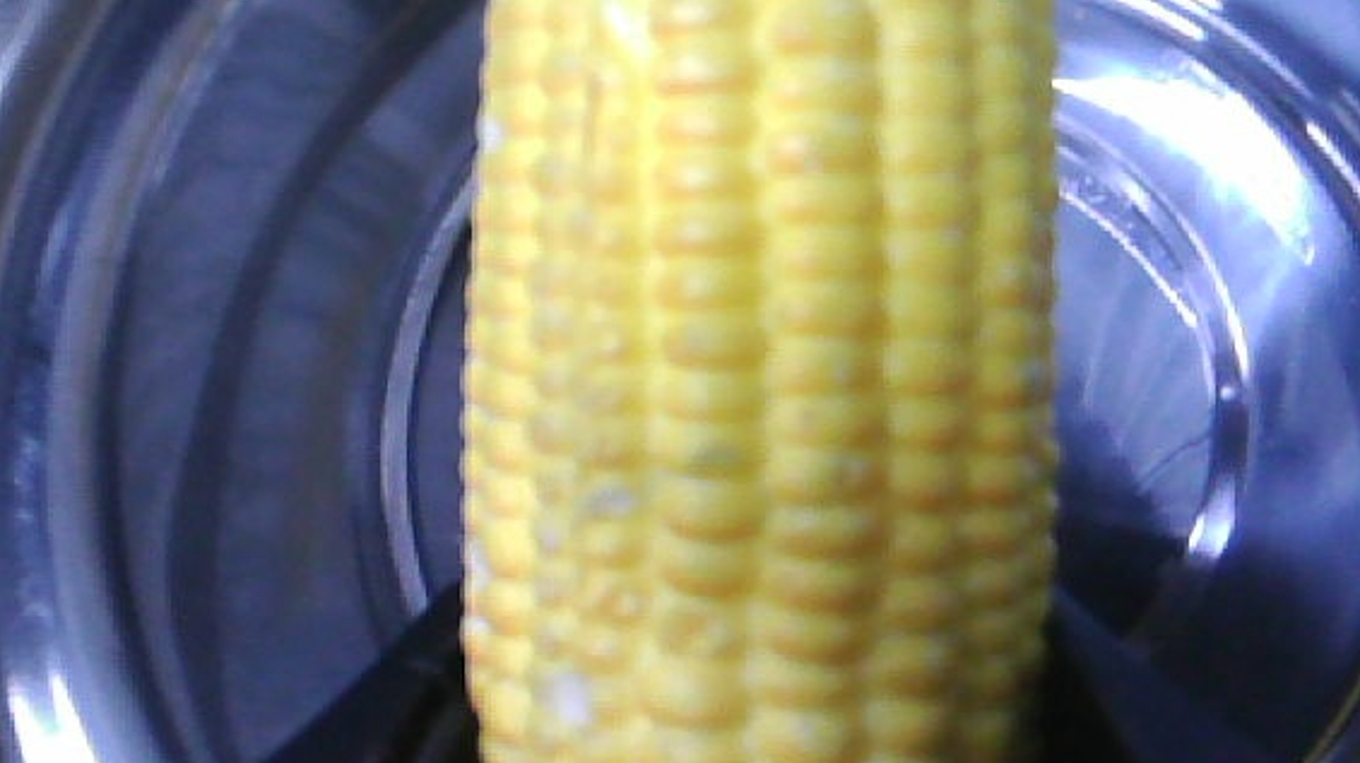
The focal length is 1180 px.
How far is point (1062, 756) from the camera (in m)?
0.080
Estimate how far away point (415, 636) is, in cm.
9.6
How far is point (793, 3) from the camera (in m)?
0.080
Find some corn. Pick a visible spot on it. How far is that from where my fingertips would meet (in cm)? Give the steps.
Where the fingertips would meet: at (749, 662), depth: about 11.7 cm
Corn: at (761, 371), depth: about 7.9 cm
Ahead = object depth - fingertip depth = 7.9 - 11.7 = -3.8 cm
Right of the fingertips: about 0.0 cm
Down from the fingertips: about -3.0 cm
Total distance = sqrt(ahead^2 + right^2 + down^2) = sqrt((-3.8)^2 + 0.0^2 + (-3.0)^2) = 4.8 cm
